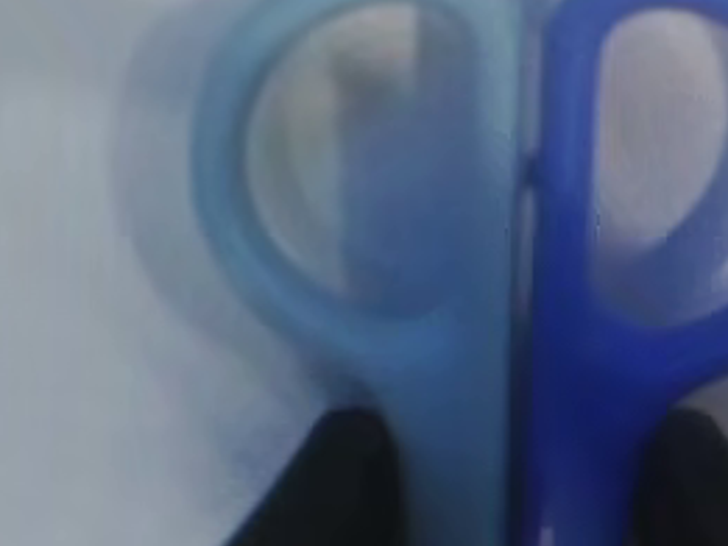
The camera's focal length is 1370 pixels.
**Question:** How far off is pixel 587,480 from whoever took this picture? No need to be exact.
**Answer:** 12 cm

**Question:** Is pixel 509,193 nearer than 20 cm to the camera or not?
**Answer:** yes

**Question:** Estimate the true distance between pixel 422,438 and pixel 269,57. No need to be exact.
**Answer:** 3 cm

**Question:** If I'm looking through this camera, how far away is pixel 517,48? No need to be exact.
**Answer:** 11 cm

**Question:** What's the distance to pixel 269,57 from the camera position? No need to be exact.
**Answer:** 11 cm

